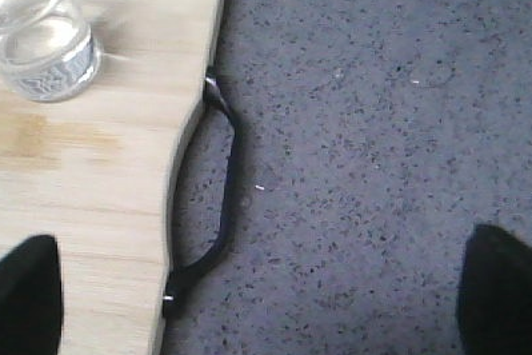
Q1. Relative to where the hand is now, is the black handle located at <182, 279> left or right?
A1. Left

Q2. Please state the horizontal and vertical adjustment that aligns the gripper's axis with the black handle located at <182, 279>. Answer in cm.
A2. Left by 3.3 cm, down by 8.7 cm

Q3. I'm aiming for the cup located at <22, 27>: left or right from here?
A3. Left

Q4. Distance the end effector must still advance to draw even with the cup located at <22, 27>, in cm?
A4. ~15.1 cm

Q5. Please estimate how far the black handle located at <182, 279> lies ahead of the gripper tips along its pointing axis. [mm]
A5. ~119 mm

